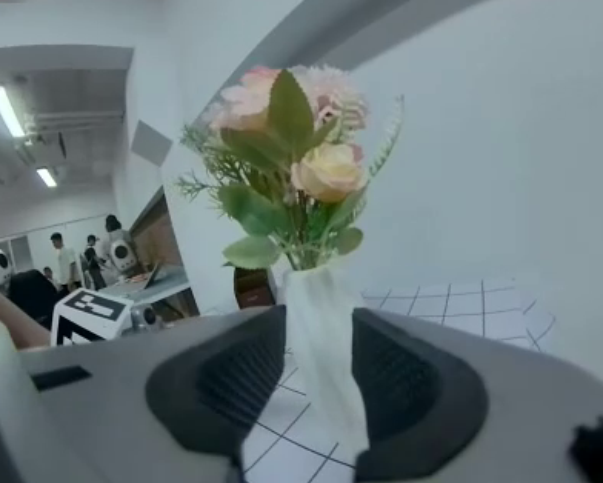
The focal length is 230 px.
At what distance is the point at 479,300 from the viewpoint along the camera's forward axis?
0.36 m

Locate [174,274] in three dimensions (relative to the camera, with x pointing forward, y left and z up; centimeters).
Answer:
(181.0, 102.1, -29.4)

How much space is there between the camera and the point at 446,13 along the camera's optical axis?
289 millimetres

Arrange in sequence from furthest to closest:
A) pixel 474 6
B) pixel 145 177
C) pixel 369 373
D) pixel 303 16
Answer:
pixel 145 177
pixel 303 16
pixel 474 6
pixel 369 373

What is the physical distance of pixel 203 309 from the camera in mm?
1374

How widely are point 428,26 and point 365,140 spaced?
0.32 meters

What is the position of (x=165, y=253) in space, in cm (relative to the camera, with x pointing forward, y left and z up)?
(249.2, 153.1, -17.6)

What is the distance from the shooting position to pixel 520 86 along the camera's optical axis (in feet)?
0.89

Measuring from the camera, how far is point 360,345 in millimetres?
102

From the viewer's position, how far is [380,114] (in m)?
0.49

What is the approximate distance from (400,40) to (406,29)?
31mm

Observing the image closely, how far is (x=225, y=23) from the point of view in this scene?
556mm

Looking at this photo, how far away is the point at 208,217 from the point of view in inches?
43.97

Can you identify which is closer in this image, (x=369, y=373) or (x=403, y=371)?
(x=403, y=371)

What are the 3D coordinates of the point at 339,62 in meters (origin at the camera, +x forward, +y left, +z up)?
(0.508, -0.098, 0.486)

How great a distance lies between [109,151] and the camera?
3223 millimetres

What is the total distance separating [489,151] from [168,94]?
1.37 metres

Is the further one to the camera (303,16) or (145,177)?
(145,177)

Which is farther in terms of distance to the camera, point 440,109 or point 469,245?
point 469,245

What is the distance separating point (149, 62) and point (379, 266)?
145.9cm

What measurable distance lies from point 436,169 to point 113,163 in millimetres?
5303

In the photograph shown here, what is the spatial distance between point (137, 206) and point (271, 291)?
2.66 metres

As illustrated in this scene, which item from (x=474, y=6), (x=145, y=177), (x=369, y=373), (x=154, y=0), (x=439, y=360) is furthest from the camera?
(x=145, y=177)
